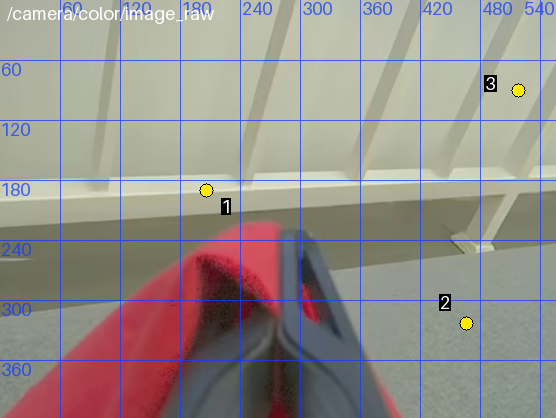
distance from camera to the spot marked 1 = 73.3 cm
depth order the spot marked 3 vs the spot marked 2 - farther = the spot marked 3
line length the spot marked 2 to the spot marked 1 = 38.6 cm
